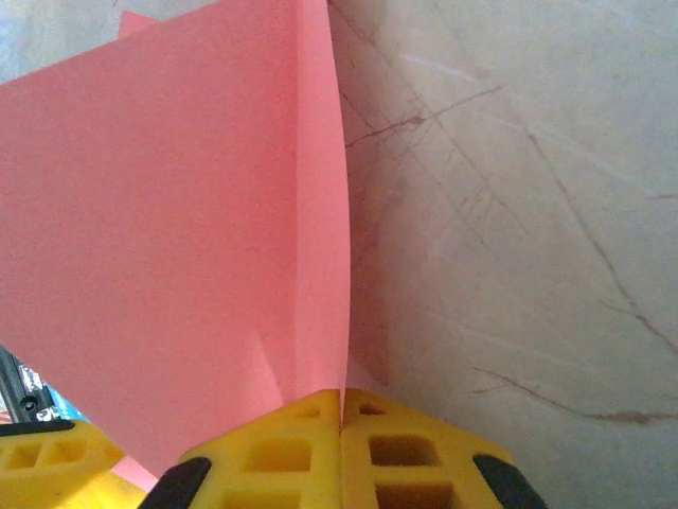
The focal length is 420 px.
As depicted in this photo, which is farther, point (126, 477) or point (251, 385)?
point (126, 477)

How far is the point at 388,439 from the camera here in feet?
0.232

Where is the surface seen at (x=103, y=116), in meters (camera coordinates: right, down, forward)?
(-0.059, -0.036, 0.105)

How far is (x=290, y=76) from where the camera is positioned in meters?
0.087

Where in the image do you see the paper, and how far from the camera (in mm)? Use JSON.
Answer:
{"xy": [180, 244], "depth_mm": 105}

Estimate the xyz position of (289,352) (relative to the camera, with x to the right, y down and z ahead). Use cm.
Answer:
(-1.1, 2.4, 10.4)

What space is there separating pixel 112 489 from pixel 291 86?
0.137 metres

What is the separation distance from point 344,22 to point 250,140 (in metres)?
0.032

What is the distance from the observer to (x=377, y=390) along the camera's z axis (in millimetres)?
95

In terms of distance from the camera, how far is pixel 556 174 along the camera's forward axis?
0.056m

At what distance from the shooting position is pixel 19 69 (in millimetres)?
267

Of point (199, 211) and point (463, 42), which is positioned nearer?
point (463, 42)

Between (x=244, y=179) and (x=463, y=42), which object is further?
(x=244, y=179)

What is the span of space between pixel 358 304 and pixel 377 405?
0.071 feet

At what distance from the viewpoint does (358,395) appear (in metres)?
0.086

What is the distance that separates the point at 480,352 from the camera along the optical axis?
73mm

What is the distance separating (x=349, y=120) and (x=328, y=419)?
56 millimetres

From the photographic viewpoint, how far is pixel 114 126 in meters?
0.104
